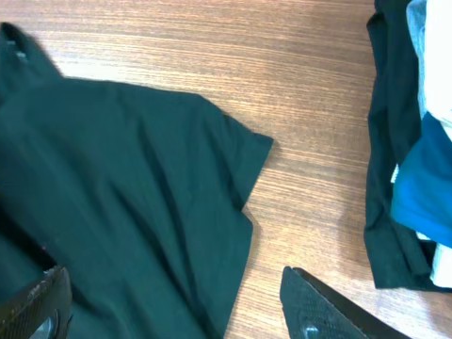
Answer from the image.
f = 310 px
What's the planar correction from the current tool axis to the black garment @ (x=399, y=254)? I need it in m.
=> 0.173 m right, 0.092 m down
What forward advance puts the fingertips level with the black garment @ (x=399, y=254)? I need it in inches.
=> 4.8 in
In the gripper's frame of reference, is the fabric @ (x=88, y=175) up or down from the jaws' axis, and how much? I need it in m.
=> 0.078 m down
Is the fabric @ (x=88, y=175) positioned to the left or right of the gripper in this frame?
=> Left
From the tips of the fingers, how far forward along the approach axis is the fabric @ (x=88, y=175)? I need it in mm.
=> 235 mm
